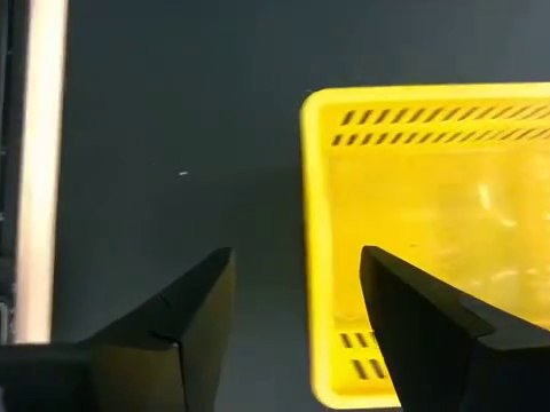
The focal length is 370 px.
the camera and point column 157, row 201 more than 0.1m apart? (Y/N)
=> Y
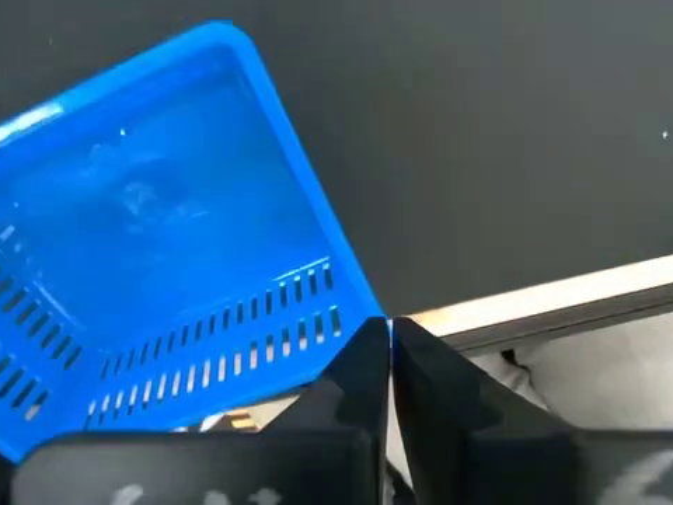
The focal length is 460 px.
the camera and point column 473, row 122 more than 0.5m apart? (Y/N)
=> N
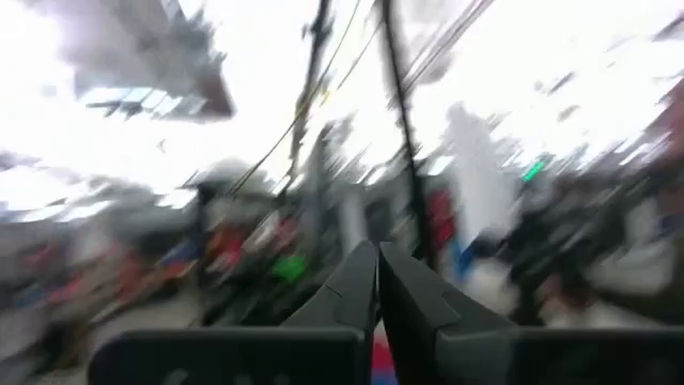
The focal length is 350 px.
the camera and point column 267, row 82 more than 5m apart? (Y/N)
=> N
